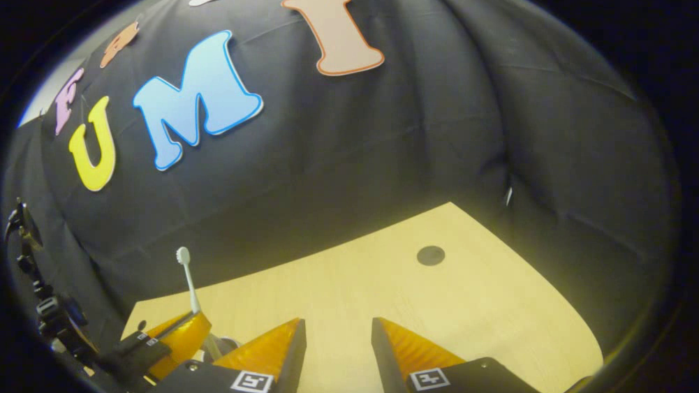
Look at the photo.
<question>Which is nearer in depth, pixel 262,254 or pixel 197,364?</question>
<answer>pixel 197,364</answer>
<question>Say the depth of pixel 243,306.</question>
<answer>approximately 0.355 m</answer>
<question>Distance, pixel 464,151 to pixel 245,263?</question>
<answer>approximately 0.629 m</answer>
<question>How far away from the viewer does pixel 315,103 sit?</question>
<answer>approximately 0.420 m</answer>
